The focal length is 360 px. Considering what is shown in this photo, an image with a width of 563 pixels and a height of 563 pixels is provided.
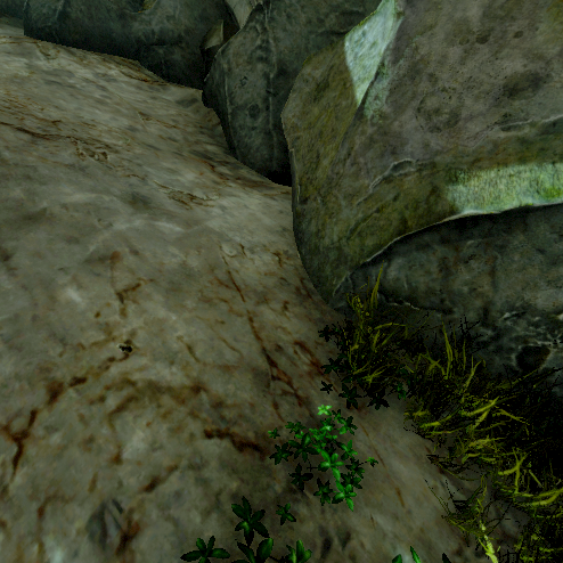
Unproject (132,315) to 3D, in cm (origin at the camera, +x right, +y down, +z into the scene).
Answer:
(-95, 21, 225)

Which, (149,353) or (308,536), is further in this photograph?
(149,353)

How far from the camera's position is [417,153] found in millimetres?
2672

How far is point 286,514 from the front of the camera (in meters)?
1.68

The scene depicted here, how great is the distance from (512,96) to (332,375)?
2.10 meters

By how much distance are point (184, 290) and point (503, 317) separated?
2206 mm

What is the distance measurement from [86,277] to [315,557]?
2.04 m

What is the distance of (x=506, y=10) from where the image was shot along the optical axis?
2.43m

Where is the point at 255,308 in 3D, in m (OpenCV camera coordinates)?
(-0.20, 0.20, 2.64)

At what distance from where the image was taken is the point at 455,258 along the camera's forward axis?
2.62 meters

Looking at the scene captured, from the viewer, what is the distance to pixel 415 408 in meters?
2.38

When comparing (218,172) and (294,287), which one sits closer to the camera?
(294,287)

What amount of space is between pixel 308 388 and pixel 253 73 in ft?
14.5

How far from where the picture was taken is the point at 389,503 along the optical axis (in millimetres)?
1909

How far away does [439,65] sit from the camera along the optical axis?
8.56ft

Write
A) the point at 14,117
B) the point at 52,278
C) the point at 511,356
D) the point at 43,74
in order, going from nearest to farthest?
the point at 52,278 < the point at 511,356 < the point at 14,117 < the point at 43,74

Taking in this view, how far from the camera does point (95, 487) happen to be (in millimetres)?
1597

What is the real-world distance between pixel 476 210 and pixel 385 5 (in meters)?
1.88

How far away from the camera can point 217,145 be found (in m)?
5.50

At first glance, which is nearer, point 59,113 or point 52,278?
point 52,278

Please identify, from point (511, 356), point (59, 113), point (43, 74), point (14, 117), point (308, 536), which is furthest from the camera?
point (43, 74)

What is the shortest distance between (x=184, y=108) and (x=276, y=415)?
566 cm

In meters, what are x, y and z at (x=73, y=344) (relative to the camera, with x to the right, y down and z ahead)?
(-1.20, 0.36, 2.02)
